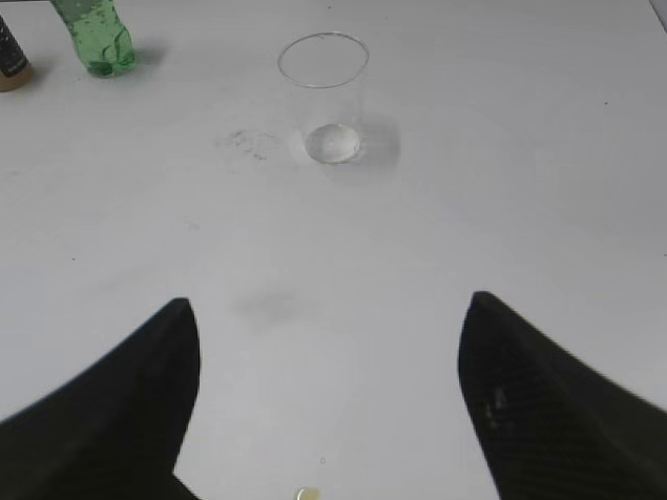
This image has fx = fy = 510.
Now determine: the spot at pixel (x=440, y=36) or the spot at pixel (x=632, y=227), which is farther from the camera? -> spot at pixel (x=440, y=36)
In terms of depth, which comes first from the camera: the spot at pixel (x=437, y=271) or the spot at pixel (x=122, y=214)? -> spot at pixel (x=437, y=271)
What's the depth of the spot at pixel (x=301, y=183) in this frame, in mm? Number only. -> 451
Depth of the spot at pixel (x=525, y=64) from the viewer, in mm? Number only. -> 521
